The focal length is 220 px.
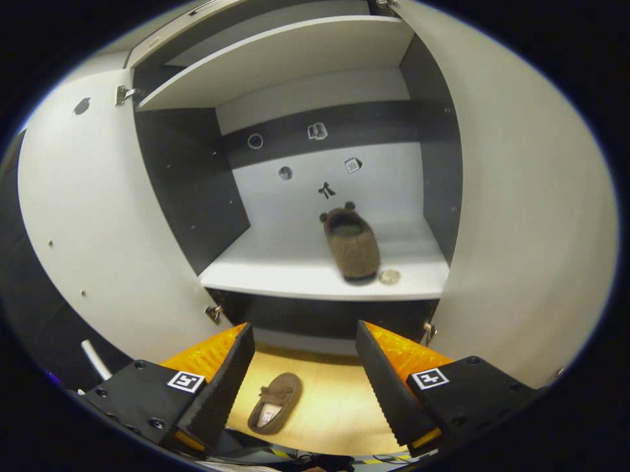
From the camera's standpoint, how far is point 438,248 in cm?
34.1

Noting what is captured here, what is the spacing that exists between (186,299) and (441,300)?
462mm

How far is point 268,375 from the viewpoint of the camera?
44.3cm

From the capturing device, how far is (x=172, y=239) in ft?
1.10

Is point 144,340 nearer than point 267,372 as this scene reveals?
Yes

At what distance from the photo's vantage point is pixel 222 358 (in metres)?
0.09

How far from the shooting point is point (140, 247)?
0.26 m

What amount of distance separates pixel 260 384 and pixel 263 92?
864 mm

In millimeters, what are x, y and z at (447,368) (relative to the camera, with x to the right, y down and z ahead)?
(62, 68, 62)

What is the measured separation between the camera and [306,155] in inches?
18.61

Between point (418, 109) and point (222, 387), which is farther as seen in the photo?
point (418, 109)

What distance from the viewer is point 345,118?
1.324ft

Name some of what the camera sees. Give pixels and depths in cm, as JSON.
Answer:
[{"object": "small round disc", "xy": [389, 276], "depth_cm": 30.0}]

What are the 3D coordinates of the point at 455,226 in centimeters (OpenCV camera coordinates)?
(20.4, -1.7, 25.4)

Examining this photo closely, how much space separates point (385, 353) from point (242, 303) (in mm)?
537

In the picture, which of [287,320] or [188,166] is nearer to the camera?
[188,166]

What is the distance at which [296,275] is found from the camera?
34.8 cm

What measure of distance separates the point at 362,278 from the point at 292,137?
0.39 meters
